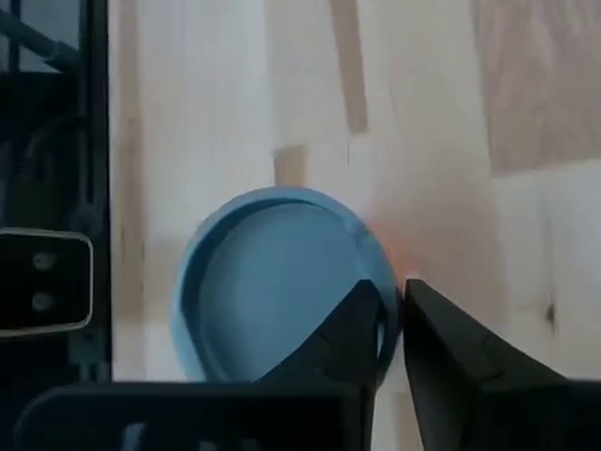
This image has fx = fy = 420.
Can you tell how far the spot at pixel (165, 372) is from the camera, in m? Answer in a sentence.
The distance from the camera to the spot at pixel (165, 372) is 0.18 metres.
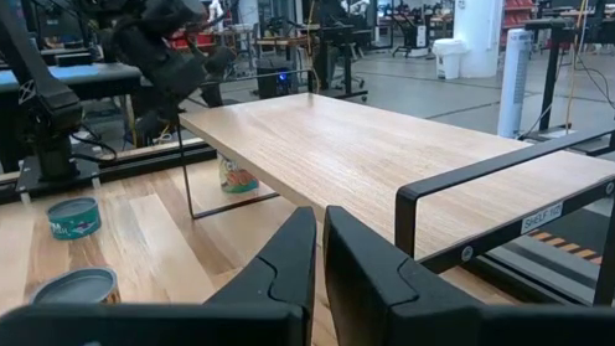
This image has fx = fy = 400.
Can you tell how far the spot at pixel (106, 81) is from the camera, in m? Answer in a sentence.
The distance from the camera to the spot at pixel (106, 81) is 1.06 metres.
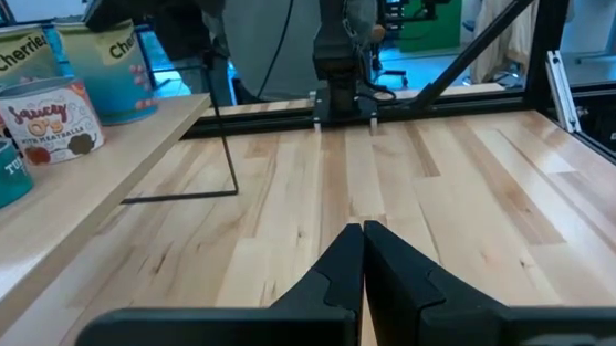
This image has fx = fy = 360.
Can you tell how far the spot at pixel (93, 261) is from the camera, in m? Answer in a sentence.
The distance from the camera to the spot at pixel (93, 261) is 0.42 metres.
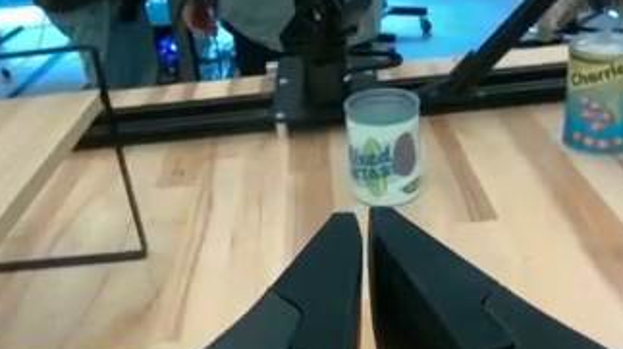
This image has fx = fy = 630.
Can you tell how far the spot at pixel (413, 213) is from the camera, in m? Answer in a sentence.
The distance from the camera to the spot at pixel (413, 213) is 0.53 metres.
